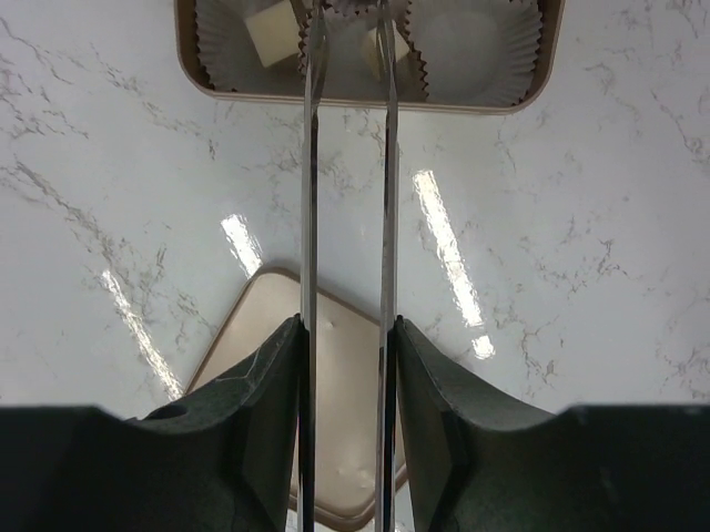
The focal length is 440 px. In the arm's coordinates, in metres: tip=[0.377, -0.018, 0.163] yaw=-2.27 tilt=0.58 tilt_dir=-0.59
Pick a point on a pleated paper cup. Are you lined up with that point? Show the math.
Pleated paper cup: pixel (477, 44)
Spot straight below the gripper: (364, 233)
Gap right in the picture ≈ 0.065 m
Gap up in the picture ≈ 0.114 m
Picture right, in the arm's axes = (cos(yaw), sin(yaw)) = (cos(-2.27), sin(-2.27)) = (-0.644, -0.765)
Picture up, in the arm's axes = (-sin(yaw), cos(yaw)) = (0.765, -0.644)
Move = gap right × picture right + gap up × picture up = 0.065 × (-0.644, -0.765) + 0.114 × (0.765, -0.644) = (0.045, -0.123) m
Goal = tip + move = (0.377, -0.018) + (0.045, -0.123) = (0.422, -0.141) m
Distance to move = √(0.045² + (-0.123)²) = 0.131 m
Lined up (within 0.02 m)? 0.131 ≥ 0.02, so no
